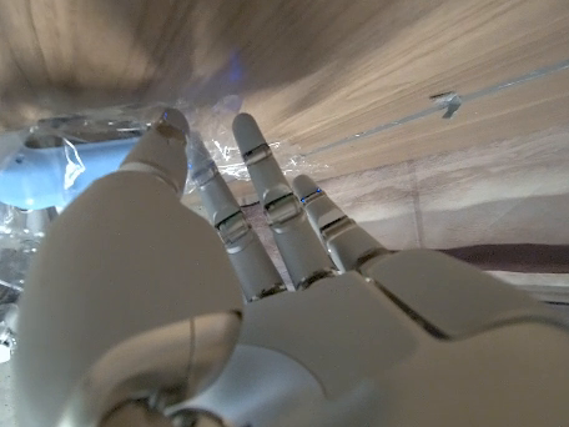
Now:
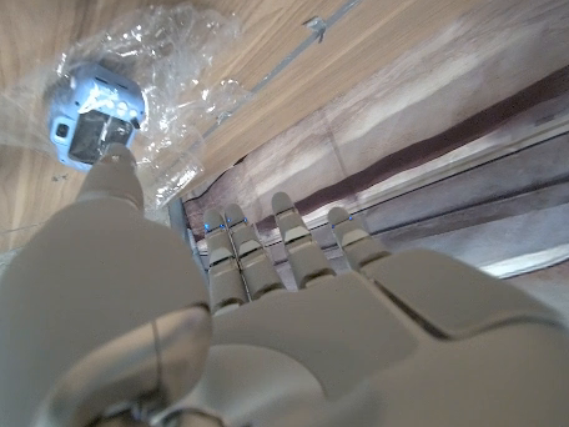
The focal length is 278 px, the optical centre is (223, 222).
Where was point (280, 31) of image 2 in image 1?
[396, 101]
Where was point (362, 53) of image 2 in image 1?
[492, 124]
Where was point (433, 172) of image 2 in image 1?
[546, 289]
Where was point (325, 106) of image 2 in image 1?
[417, 160]
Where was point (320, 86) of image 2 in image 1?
[420, 145]
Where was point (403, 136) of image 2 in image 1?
[515, 230]
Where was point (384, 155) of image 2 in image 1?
[481, 242]
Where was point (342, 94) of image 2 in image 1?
[444, 153]
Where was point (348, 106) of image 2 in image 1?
[449, 170]
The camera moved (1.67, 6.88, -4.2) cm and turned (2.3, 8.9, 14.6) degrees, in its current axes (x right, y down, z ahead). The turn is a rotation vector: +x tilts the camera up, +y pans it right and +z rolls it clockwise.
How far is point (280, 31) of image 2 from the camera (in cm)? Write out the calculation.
In image 1: (396, 101)
Lens distortion: small, but non-square pixels can throw off triangulation
Depth by eye ≈ 26.6 cm
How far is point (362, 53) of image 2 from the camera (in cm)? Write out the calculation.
In image 1: (492, 124)
Lens distortion: small, but non-square pixels can throw off triangulation
Depth by eye ≈ 39.1 cm
